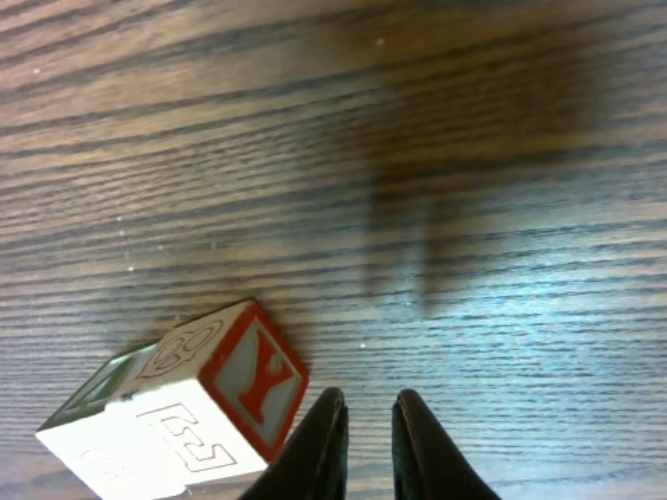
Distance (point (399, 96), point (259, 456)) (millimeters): 84
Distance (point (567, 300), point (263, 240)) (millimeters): 71
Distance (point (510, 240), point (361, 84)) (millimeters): 44
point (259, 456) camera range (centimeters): 10.3
